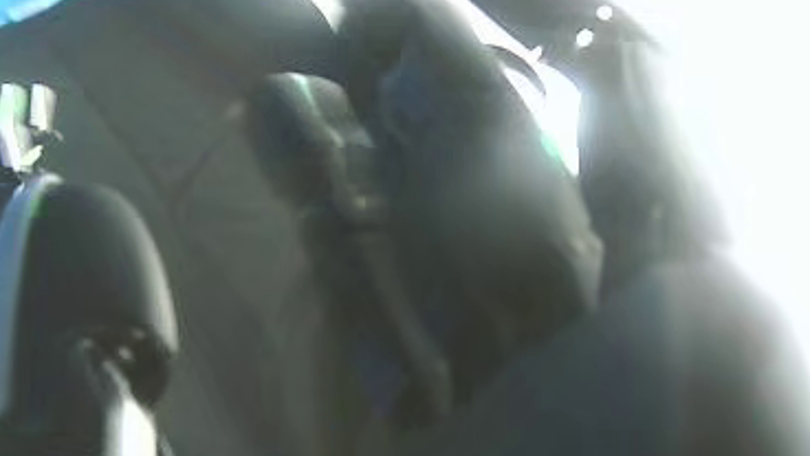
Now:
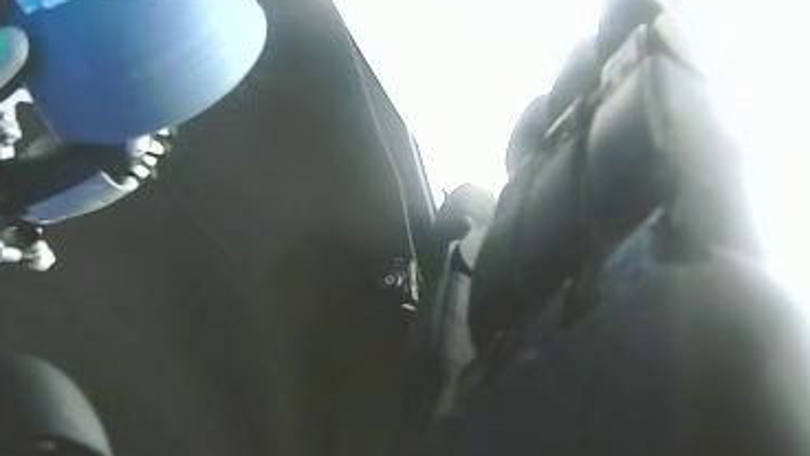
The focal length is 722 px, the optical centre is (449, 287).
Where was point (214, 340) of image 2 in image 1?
[227, 355]
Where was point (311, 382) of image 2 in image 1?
[325, 392]
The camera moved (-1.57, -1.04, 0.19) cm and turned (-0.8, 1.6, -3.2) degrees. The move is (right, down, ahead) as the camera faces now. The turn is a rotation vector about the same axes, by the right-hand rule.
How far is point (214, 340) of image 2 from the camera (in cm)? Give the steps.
Same point in image 1: (227, 355)
Lens distortion: small
Corrected for the turn = (227, 355) rotated by (0.8, -1.6, 3.2) degrees = (202, 332)
Shift in x = 202 - 214 = -12 px
Pixels from centre = 202 - 449 = -247 px
Depth = (focal length · move right - pixels from centre · move ahead) / shift = (722 · (-1.57) - (-247) · 0.19) / (-12) = (-1133.54 - (-46.93)) / (-12) = -1086.61 / (-12) = 90.6 cm
